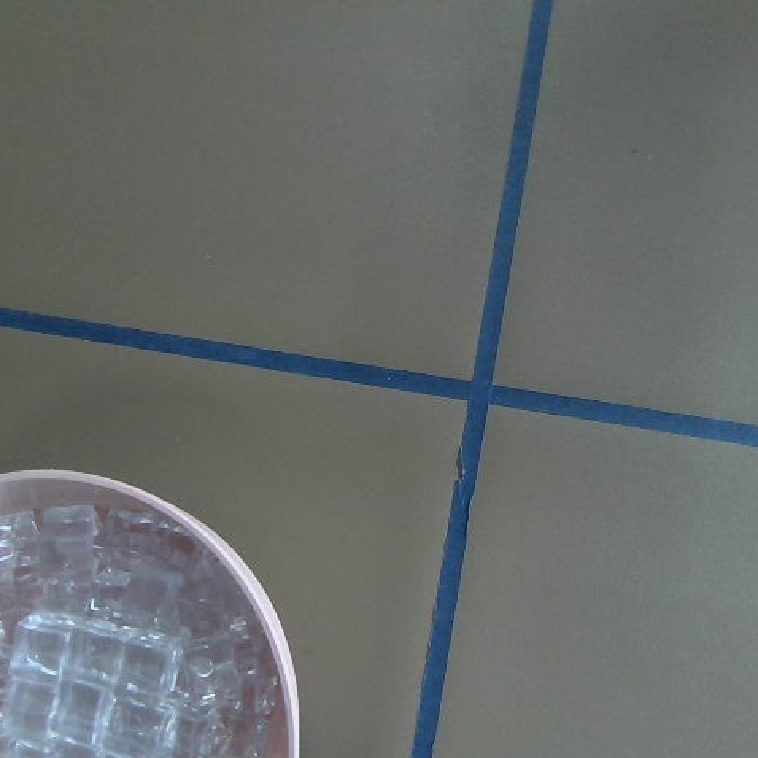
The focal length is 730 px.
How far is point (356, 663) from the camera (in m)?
0.359
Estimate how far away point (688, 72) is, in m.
0.378
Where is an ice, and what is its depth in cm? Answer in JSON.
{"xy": [80, 714], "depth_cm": 31.2}
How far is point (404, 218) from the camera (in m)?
0.383
